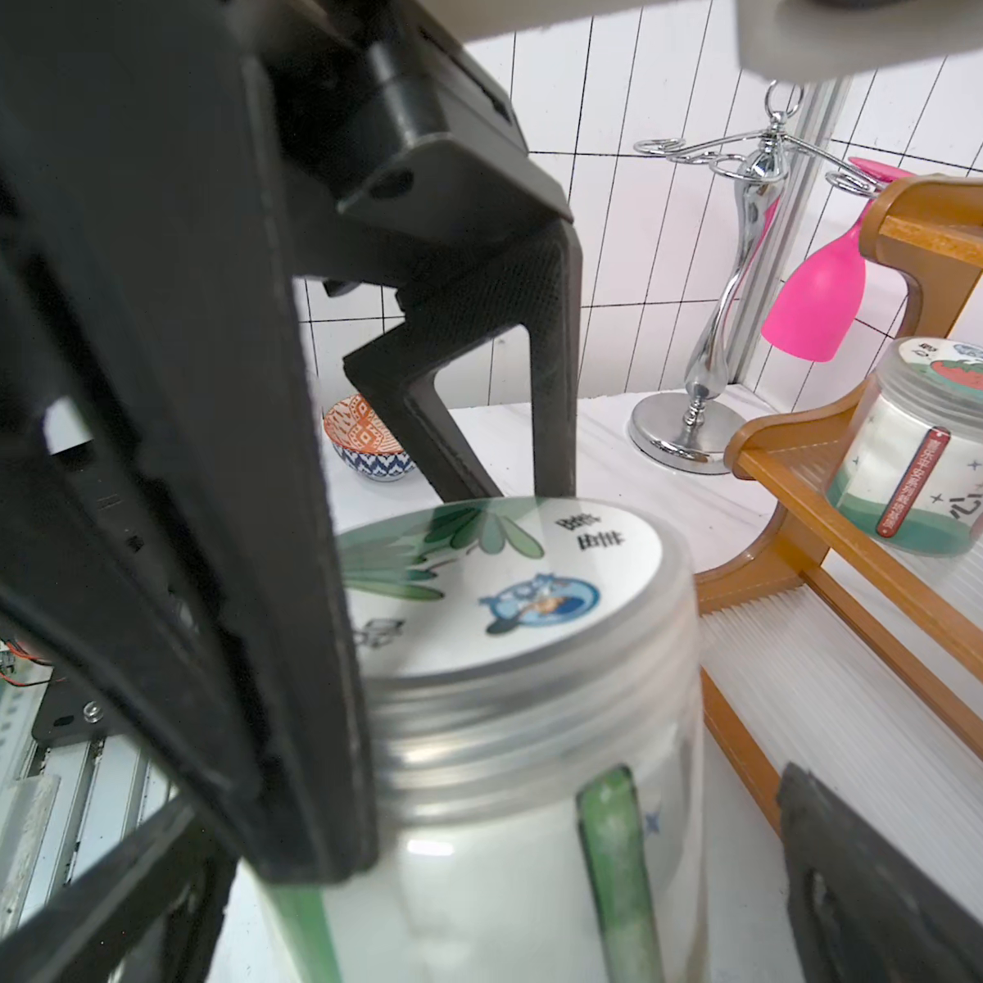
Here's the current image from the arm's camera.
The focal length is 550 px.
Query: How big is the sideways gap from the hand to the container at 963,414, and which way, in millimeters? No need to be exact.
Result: Right 217 mm
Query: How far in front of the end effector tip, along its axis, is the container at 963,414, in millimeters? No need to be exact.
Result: Roughly 189 mm
